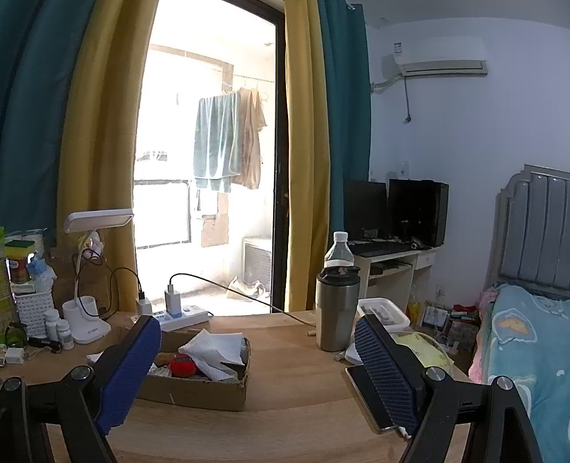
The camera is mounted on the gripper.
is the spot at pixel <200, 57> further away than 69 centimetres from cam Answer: yes
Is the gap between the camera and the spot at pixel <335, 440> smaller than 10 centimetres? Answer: no
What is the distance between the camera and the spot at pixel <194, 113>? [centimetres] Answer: about 184.0 centimetres
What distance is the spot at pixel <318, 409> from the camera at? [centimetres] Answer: about 35.7 centimetres
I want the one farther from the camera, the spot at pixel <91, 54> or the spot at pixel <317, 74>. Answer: the spot at pixel <317, 74>
